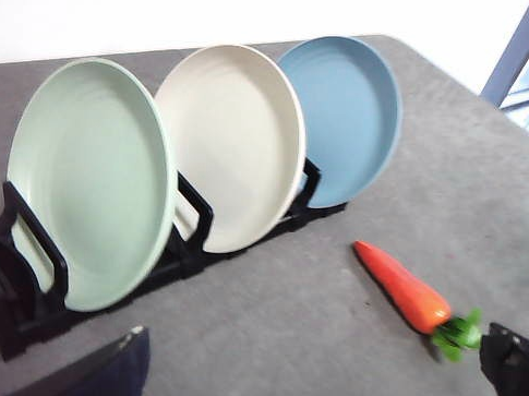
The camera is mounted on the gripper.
Do you need to move left to be aligned with the stubby orange-red toy carrot near (418, 301)?
[a] Yes
[b] No
[b] No
For the long black slotted plate rack near (28, 316), what's the left/right correction for the gripper?
[a] right: 237 millimeters
[b] left: 237 millimeters
[b] left: 237 millimeters
How far forward until the jaws are level with the long black slotted plate rack near (28, 316)?
[a] 512 millimeters
[b] 56 millimeters
[c] 246 millimeters
[d] 118 millimeters
[c] 246 millimeters
Would a 700 millimeters advance of the TCP along its approach vector fall short of the stubby orange-red toy carrot near (418, 301)?
[a] Yes
[b] No
[b] No
